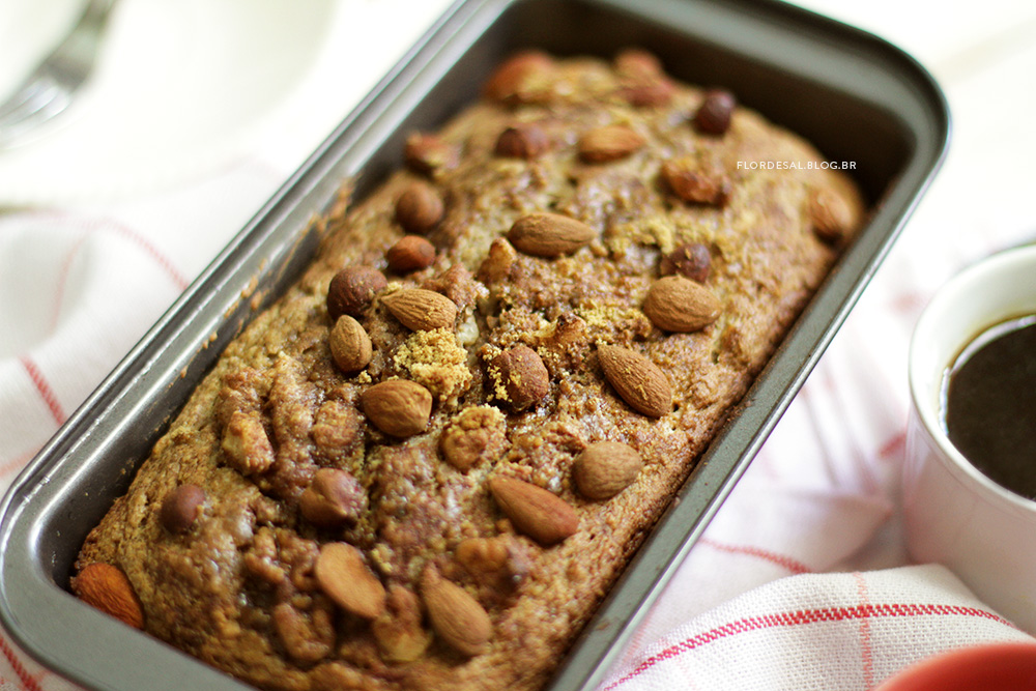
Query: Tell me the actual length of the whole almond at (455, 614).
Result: Approx. 22 mm
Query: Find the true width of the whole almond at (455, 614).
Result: Approx. 11 mm
